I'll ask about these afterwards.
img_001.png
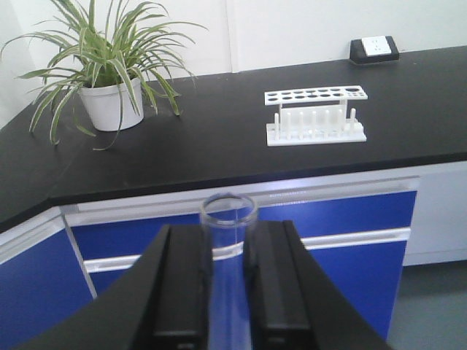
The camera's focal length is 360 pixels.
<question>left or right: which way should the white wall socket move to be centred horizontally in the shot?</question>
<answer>left</answer>
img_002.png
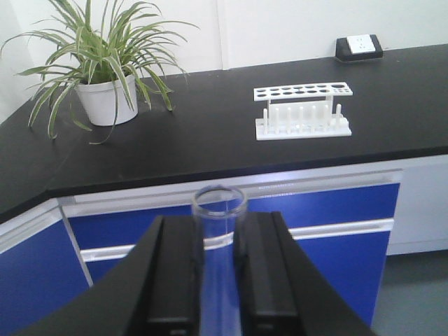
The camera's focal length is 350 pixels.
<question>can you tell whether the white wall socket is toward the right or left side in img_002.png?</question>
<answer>right</answer>
